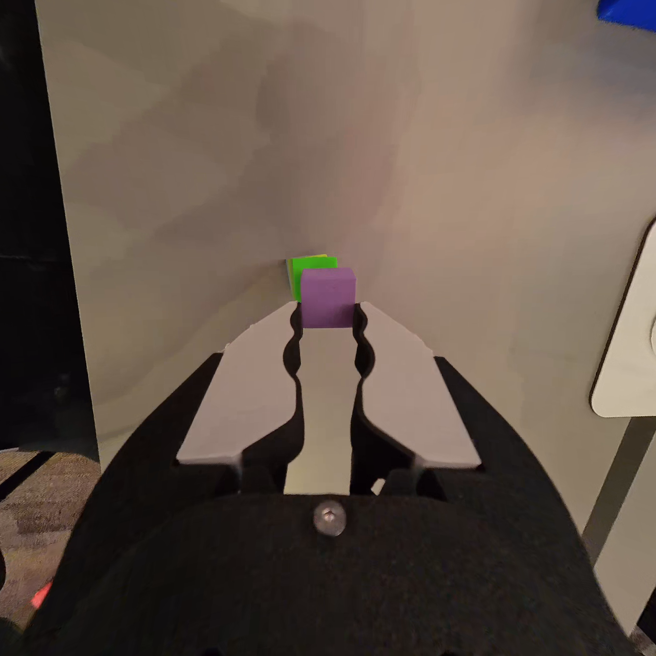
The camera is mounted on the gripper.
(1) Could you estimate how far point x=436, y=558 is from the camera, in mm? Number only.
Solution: 45
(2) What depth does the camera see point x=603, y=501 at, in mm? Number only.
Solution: 363
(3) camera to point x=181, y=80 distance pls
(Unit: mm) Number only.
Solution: 184
